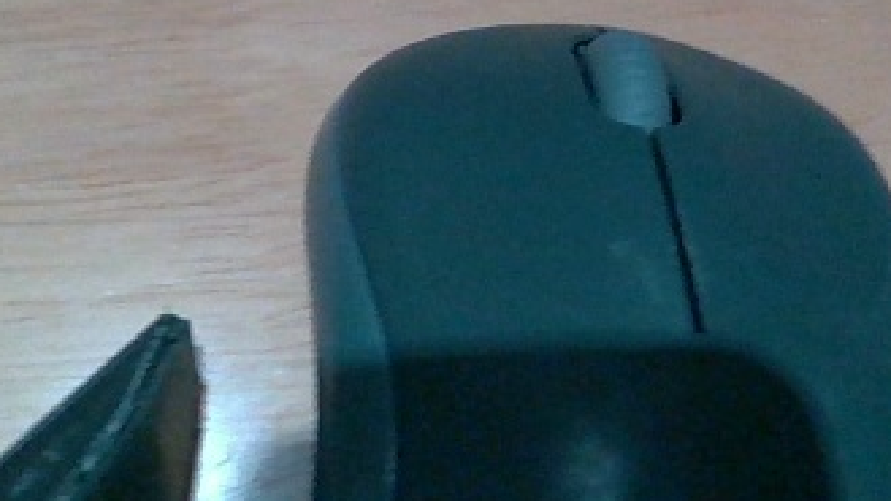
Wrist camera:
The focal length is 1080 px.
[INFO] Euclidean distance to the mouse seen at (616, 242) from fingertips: 20 millimetres.
